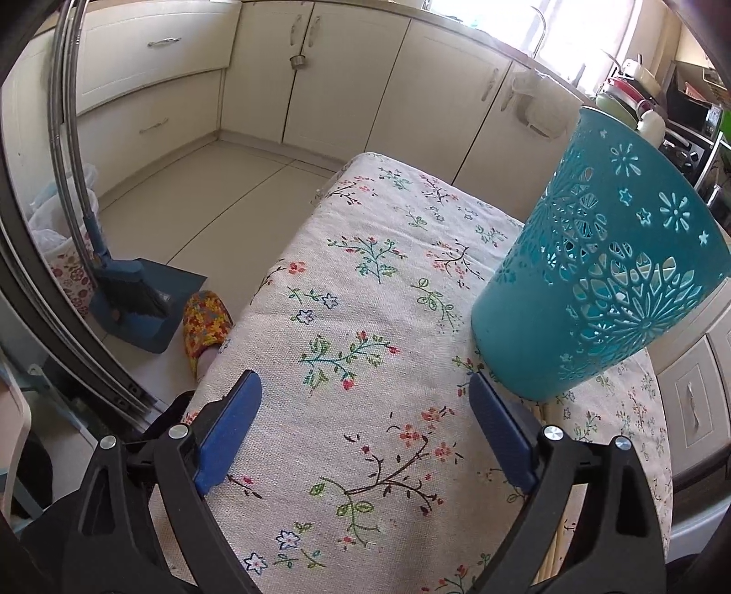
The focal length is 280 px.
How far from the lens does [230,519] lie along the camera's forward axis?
0.075 metres

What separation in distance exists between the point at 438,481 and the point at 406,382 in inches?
2.19

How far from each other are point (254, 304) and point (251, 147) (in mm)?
1289

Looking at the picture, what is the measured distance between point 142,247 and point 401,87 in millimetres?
1002

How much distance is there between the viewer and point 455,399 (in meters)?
0.144

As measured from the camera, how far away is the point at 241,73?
828mm

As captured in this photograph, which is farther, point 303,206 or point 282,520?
point 303,206

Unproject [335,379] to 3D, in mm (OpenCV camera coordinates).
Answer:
(-14, 40, 132)

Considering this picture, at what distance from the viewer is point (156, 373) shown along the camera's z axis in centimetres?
45.3

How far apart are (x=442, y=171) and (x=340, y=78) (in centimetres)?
53.5

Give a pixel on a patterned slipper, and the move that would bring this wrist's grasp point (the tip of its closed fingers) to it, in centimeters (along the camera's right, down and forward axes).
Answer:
[206, 325], offset (-29.6, 1.8, 33.4)

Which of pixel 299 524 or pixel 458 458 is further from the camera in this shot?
pixel 458 458

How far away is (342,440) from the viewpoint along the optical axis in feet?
0.373

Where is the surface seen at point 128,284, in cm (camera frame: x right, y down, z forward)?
(-38.5, -1.9, 33.7)

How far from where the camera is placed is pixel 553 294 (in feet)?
0.381

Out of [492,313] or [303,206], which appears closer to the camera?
[492,313]

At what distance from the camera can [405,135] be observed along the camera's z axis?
0.920 metres

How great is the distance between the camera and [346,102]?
2.884 feet
